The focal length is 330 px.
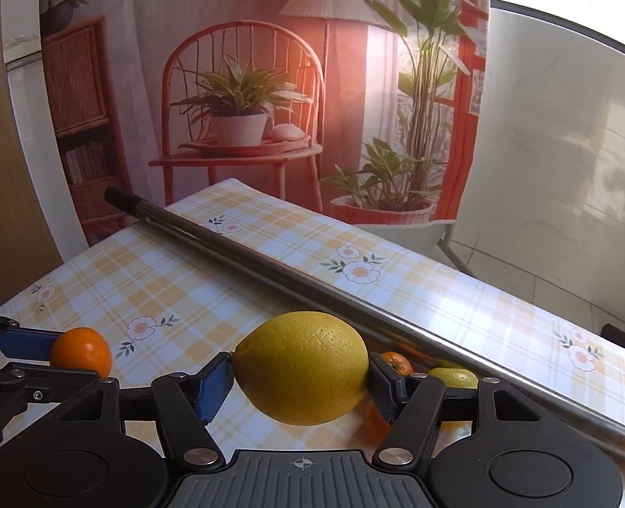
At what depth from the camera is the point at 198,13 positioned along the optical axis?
0.601m

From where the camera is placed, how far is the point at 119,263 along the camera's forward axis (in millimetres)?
357

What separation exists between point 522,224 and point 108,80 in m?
1.426

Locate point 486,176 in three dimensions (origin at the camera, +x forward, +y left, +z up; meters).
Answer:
(1.096, -0.650, 0.301)

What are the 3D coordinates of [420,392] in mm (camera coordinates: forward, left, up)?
(85, -31, -39)

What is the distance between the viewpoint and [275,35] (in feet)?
2.201

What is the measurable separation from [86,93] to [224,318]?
0.771 metres

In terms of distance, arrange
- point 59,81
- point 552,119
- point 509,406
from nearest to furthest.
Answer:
point 509,406
point 59,81
point 552,119

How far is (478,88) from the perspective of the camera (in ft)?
2.695

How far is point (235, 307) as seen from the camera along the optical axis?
12.04 inches

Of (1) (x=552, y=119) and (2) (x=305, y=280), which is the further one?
(1) (x=552, y=119)

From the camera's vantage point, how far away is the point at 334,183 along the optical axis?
0.941m

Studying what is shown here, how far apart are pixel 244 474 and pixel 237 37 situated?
847mm

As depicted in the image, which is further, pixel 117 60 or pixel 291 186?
pixel 291 186

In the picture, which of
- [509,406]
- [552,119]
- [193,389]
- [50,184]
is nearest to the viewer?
[509,406]

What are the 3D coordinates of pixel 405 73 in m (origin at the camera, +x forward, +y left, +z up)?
(0.777, -0.254, 0.492)

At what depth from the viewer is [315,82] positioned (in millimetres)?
761

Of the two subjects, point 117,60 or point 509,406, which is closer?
point 509,406

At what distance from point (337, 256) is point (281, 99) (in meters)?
0.564

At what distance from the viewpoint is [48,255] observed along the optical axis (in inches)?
35.89

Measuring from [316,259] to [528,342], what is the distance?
0.248 m

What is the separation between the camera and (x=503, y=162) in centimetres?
103.8

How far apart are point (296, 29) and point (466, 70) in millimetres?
496
